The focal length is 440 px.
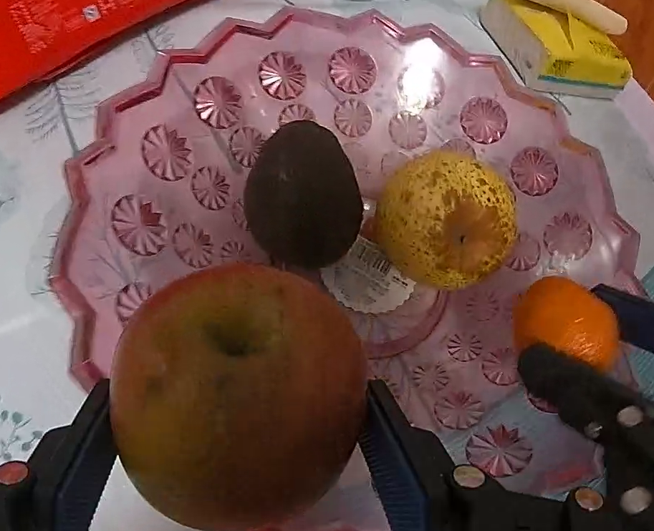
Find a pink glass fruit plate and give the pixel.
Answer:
[566, 134]

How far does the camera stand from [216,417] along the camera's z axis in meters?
0.075

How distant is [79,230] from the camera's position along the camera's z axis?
0.150m

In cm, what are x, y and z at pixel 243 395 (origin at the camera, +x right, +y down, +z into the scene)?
(-1.5, 2.4, 7.8)

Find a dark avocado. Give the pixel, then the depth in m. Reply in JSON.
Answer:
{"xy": [301, 195], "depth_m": 0.191}

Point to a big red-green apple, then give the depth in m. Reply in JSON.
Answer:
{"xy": [237, 396], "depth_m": 0.078}

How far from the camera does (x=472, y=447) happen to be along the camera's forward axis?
16.3 cm

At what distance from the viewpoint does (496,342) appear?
21.0cm

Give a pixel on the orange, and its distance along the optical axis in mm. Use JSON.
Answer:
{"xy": [566, 320], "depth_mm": 133}

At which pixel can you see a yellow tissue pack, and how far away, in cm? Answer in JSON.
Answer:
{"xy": [556, 51], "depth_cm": 30.5}

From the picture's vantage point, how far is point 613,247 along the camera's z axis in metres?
0.197

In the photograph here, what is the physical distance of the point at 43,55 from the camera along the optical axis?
235mm

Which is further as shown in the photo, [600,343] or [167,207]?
[167,207]

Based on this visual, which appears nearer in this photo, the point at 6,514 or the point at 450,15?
the point at 6,514

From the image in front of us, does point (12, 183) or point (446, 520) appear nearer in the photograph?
point (446, 520)

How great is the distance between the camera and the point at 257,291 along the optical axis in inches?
3.68

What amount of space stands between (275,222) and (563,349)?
13.0 centimetres

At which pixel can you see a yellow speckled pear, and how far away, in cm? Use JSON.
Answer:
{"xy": [448, 218], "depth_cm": 18.9}

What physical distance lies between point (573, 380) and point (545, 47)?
0.306m

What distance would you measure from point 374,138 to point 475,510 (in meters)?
0.223

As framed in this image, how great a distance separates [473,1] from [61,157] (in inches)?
17.00

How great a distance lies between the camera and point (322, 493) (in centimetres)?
9.3

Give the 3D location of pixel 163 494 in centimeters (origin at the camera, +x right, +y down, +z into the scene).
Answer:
(-3.1, 4.6, 7.5)
